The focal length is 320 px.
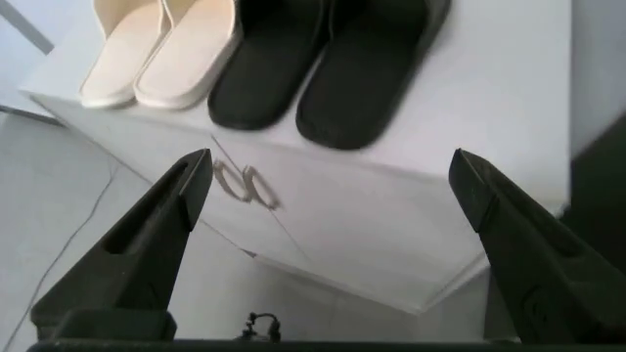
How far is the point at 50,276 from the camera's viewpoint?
1.039m

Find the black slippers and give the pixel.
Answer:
[325,63]

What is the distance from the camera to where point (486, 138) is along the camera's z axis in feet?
0.953

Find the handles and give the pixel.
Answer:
[251, 187]
